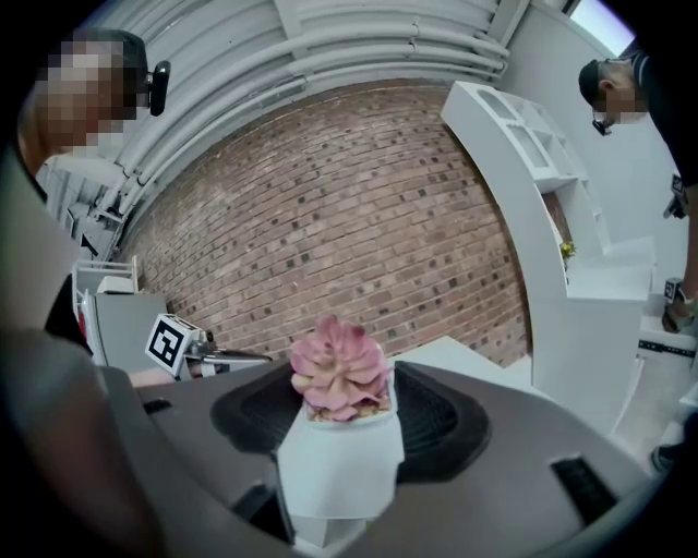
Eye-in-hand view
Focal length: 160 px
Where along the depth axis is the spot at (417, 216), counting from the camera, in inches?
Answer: 28.9
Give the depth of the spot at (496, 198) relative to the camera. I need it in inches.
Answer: 25.0
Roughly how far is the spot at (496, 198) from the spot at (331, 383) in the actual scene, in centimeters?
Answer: 105.7
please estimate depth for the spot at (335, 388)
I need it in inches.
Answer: 3.0
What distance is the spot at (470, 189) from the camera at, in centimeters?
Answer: 72.0
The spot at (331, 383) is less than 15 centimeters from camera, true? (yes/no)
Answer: yes
